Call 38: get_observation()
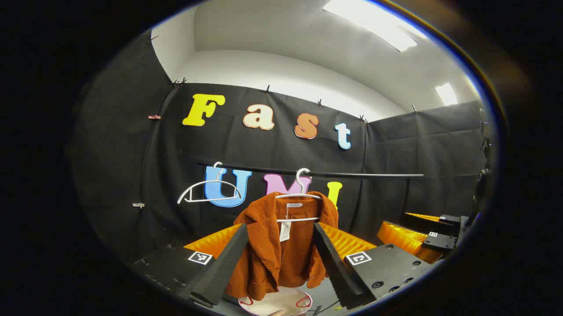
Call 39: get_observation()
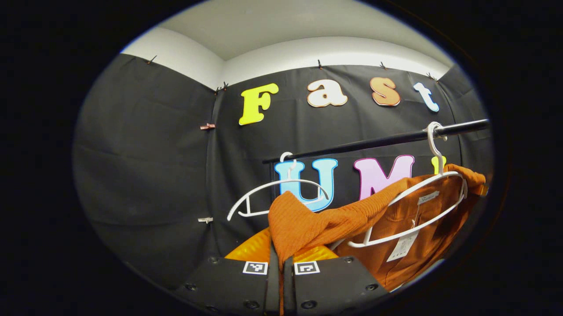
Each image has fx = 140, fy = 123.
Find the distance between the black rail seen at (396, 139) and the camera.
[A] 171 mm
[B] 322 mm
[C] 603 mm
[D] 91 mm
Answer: [A] 171 mm
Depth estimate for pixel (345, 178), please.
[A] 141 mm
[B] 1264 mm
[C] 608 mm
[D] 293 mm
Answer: [C] 608 mm
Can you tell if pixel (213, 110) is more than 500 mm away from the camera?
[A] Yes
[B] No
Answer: [A] Yes
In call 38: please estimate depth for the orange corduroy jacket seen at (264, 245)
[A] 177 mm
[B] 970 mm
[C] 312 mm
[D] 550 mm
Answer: [C] 312 mm
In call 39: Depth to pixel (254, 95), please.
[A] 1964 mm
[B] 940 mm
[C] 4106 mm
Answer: [B] 940 mm
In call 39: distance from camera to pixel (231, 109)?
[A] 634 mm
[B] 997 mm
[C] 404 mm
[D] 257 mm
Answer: [B] 997 mm
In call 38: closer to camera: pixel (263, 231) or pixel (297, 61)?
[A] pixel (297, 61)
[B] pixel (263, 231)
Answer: [B] pixel (263, 231)
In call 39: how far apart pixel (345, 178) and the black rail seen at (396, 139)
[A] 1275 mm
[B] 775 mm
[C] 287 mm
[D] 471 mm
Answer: [D] 471 mm
